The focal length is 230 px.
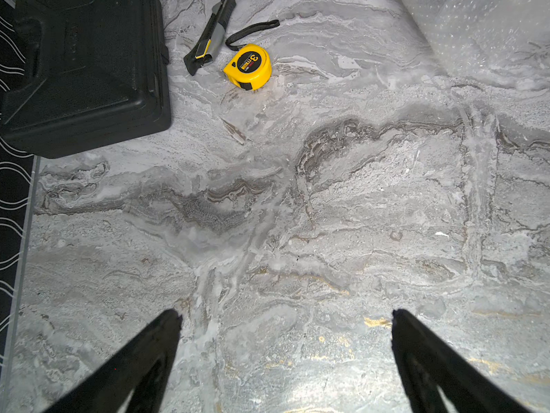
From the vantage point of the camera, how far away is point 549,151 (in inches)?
10.12

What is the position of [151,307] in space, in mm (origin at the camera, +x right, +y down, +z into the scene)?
(-149, 114, 293)

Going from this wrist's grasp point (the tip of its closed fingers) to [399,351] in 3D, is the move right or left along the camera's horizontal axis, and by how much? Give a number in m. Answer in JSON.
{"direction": "right", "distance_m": 0.045}

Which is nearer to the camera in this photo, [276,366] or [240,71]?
[276,366]

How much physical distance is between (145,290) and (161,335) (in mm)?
238

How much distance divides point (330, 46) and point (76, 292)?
467 millimetres

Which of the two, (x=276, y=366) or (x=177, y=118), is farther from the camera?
(x=177, y=118)

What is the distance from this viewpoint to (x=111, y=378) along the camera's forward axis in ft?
0.231

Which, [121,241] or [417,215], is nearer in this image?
[417,215]

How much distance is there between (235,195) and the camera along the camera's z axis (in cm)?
30.6

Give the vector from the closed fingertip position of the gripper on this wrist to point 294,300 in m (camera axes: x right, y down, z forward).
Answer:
(0.018, 0.054, 0.171)

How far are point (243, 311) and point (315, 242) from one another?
11.2cm

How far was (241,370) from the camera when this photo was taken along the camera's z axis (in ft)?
0.858

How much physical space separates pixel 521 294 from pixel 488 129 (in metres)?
0.183

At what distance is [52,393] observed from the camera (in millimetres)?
289

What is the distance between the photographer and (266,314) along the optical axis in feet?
0.884

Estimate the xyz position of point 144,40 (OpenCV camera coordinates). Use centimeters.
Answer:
(-17.2, -20.6, 30.7)

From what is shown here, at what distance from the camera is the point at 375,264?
0.859 ft

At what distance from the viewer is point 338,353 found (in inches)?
9.82

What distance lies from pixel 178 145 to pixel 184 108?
56 millimetres

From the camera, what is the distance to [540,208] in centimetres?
24.7

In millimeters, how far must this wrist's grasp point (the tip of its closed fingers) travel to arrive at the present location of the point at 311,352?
189

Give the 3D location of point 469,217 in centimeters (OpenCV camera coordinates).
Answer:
(22.6, 1.2, 25.7)

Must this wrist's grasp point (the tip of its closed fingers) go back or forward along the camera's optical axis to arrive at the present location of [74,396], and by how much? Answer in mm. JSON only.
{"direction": "back", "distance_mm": 32}

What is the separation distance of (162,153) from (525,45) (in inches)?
20.68
